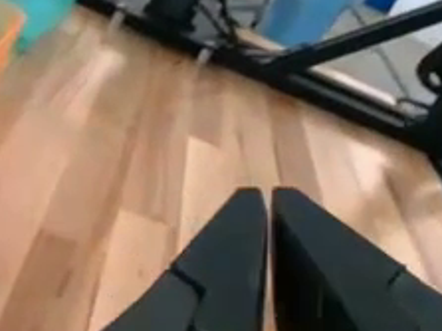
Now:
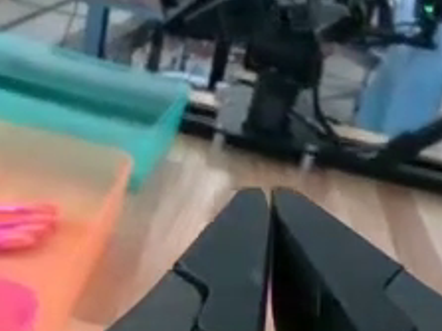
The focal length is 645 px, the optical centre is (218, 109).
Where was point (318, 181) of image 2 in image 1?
[211, 76]
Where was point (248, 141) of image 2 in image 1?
[148, 26]
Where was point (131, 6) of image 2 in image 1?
out of view
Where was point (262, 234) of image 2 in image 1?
on the gripper
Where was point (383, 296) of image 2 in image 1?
on the gripper
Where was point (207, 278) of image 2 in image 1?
on the gripper
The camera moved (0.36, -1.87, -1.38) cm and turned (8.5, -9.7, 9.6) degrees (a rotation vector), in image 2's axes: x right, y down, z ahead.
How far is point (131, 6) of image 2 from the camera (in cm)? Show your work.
Same point in image 1: out of view, so can't triangulate
Depth by eye ≈ 178.2 cm
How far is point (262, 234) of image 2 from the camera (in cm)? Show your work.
Same point in image 1: it moves with the camera, so can't triangulate
Depth by eye ≈ 8.6 cm
